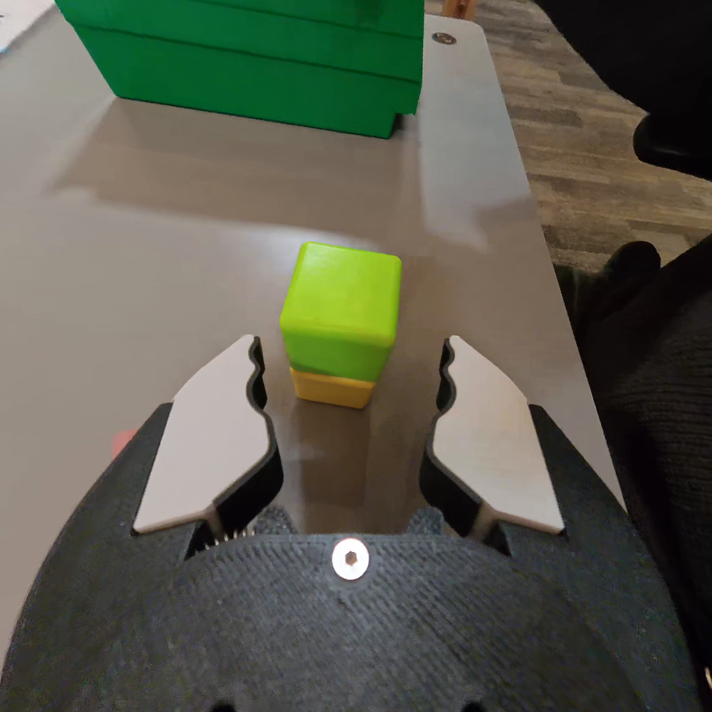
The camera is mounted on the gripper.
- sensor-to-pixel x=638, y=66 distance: 20 cm.
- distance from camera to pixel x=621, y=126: 180 cm.
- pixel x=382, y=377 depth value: 19 cm.
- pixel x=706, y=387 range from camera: 18 cm.
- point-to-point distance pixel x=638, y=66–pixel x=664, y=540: 31 cm.
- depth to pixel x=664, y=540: 18 cm.
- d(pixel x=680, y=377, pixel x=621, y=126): 255 cm.
